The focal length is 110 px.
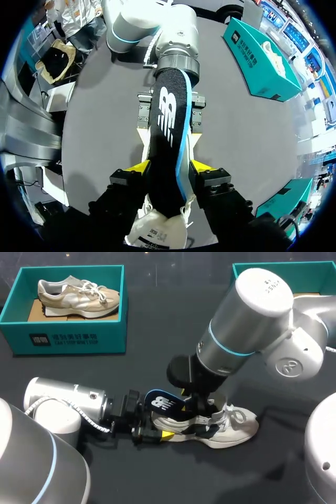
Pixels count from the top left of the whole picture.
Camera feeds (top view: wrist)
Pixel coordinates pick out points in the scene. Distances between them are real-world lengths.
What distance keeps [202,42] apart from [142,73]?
0.297 metres

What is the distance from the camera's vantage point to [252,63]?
0.885 feet

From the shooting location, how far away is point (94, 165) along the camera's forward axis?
212 millimetres

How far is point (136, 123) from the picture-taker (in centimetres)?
25.1

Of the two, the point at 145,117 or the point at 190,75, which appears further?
the point at 145,117

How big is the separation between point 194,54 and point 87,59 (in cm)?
41.5

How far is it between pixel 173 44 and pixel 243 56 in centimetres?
31.7

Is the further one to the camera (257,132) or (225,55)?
(225,55)

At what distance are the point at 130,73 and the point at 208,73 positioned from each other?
0.236 m

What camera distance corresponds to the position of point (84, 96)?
261mm

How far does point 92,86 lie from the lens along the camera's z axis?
0.893ft

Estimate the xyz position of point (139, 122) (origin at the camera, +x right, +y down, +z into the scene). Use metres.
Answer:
(-0.056, 0.004, 0.197)

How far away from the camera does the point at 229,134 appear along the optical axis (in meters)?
0.260

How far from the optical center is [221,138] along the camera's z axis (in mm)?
256

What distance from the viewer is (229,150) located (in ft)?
0.814

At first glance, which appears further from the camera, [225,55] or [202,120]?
[225,55]

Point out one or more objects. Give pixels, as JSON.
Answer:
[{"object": "insole", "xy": [166, 120]}]

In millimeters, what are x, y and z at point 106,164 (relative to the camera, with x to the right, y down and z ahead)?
(-151, 103, 217)
